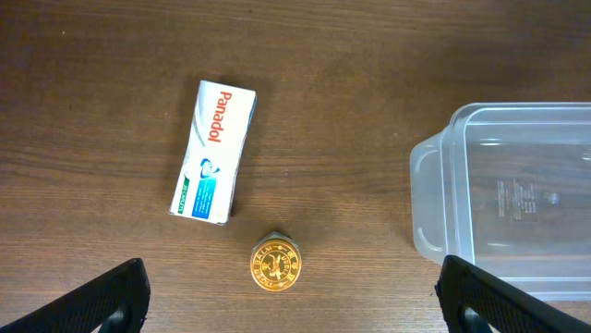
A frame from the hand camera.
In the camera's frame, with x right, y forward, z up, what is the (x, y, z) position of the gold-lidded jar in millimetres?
(-16, 231, -70)
